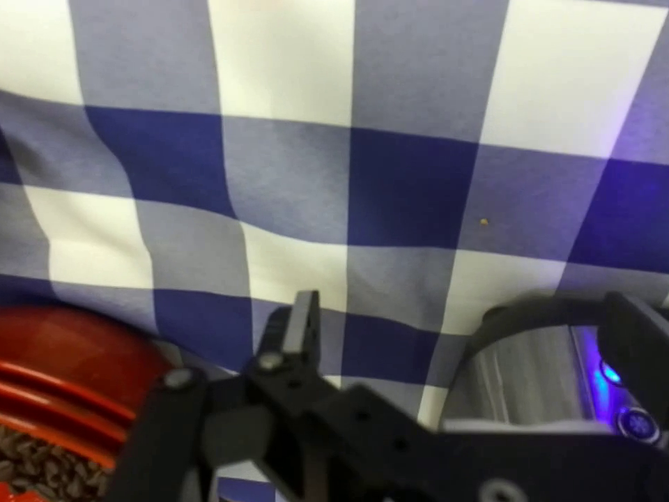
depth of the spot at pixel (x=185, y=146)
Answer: about 16.7 centimeters
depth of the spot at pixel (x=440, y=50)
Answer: about 13.6 centimeters
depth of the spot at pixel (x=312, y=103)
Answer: about 15.1 centimeters
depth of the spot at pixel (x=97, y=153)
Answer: about 17.5 centimeters
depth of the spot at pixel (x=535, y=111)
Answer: about 14.2 centimeters
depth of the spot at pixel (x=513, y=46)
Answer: about 13.2 centimeters
